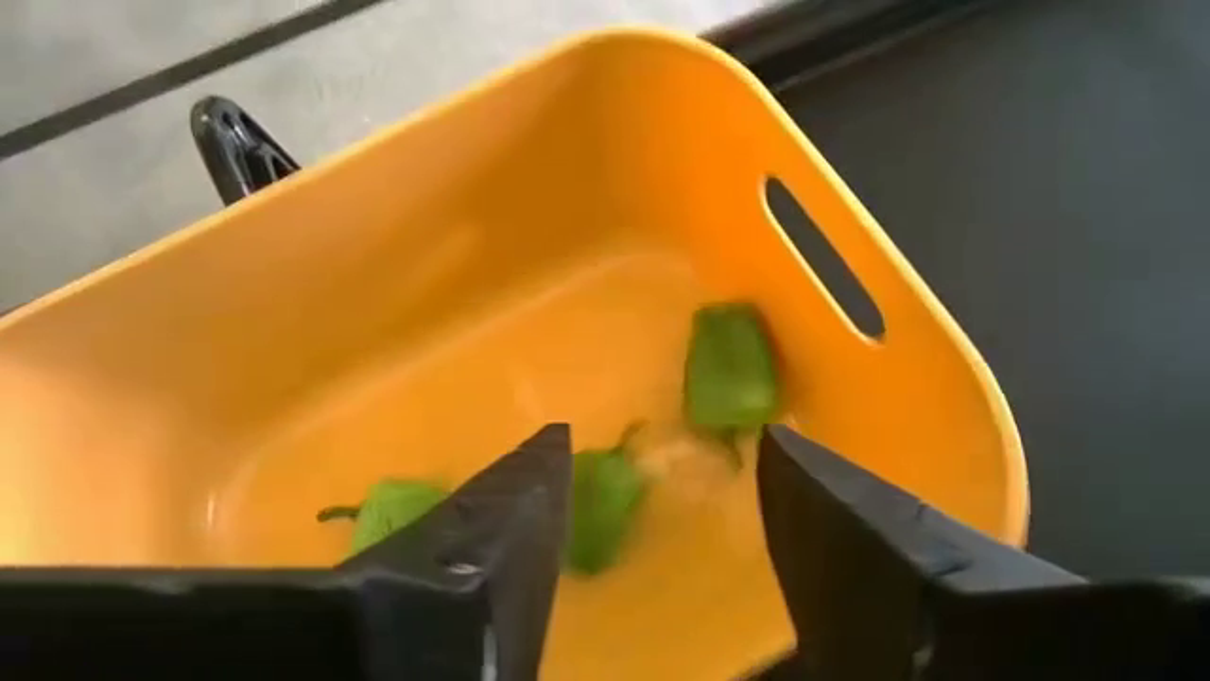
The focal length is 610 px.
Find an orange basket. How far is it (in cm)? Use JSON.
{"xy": [456, 282], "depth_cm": 19.0}
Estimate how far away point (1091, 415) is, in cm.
18.8
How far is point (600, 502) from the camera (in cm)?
17.6
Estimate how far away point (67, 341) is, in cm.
14.2
